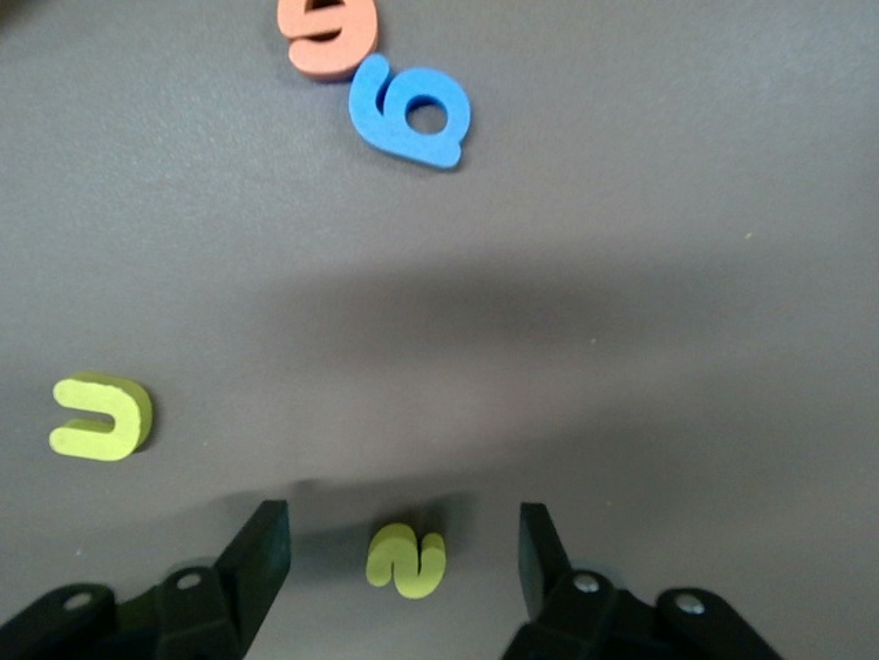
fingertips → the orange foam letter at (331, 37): 141 mm
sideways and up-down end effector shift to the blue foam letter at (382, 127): 6 mm left, then 117 mm up
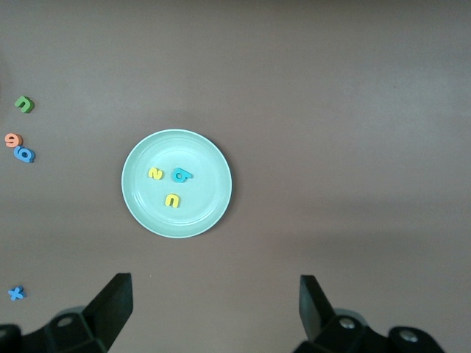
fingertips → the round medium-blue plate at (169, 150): 392 mm
